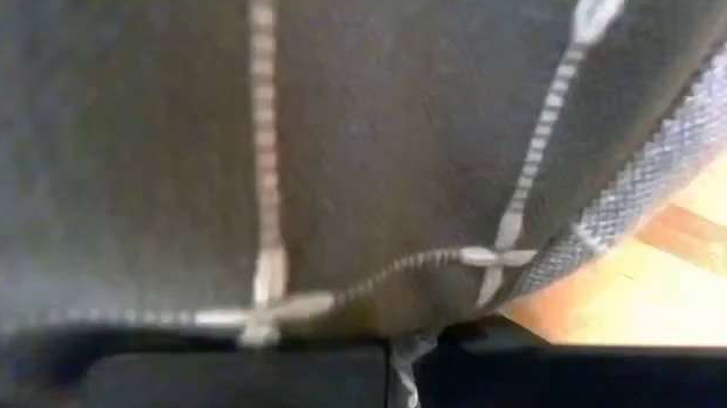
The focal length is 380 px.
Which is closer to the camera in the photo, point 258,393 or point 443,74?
point 258,393

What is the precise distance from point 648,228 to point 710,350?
0.078 meters

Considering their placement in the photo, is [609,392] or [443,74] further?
[443,74]

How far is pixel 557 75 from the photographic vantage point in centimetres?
6.0

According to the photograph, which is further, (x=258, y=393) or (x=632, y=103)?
(x=632, y=103)

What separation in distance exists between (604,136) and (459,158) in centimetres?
2.6

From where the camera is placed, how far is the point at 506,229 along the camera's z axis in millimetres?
69

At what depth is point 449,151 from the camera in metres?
0.063

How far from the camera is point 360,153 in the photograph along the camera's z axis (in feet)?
0.199

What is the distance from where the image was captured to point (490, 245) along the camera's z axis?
71mm

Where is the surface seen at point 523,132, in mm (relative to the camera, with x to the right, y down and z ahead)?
(27, -12, 63)

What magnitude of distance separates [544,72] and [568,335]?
8.6 cm

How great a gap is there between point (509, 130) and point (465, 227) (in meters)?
0.019

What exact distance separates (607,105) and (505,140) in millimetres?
18

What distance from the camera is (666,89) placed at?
62 mm

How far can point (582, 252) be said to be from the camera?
0.072 m

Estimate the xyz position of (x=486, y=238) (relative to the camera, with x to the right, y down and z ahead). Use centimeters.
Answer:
(2.3, 0.6, 7.0)

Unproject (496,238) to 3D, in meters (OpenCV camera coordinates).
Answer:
(0.025, 0.006, 0.070)

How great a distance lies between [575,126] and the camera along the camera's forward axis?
6.3 centimetres

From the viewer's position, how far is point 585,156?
0.066 metres
